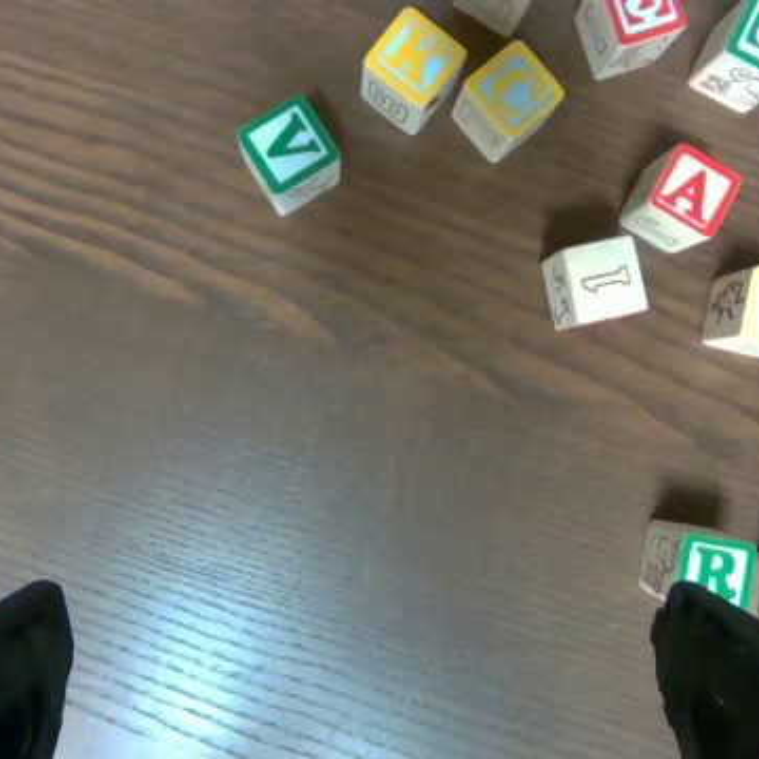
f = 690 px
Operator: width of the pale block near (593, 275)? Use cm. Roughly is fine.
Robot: 4
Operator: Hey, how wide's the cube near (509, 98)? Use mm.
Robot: 38
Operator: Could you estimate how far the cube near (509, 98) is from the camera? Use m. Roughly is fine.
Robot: 0.27
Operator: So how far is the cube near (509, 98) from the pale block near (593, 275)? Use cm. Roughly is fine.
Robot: 8
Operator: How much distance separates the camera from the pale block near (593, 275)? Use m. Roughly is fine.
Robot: 0.26
